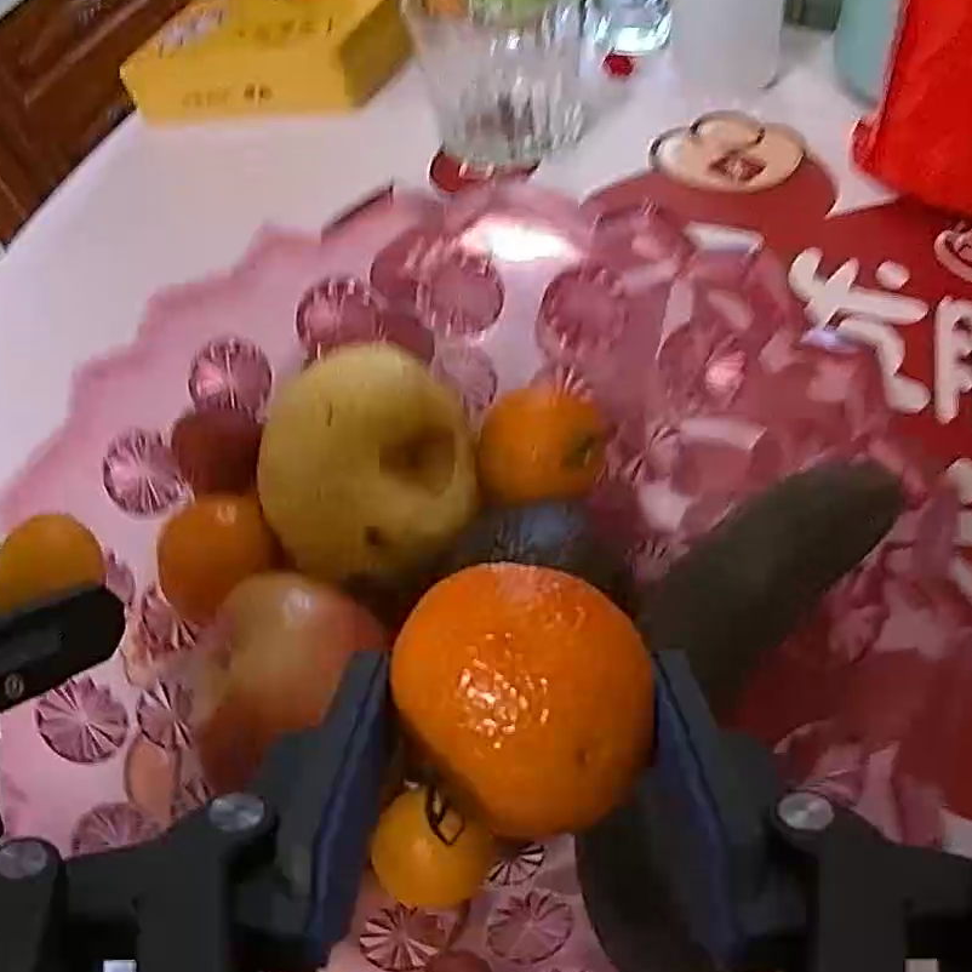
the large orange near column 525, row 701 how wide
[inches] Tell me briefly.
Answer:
Best guess: 1.4 inches.
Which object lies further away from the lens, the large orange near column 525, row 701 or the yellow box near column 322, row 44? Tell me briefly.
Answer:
The farther one is the yellow box.
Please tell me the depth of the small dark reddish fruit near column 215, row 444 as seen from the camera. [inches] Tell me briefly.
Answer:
The depth is 8.3 inches.
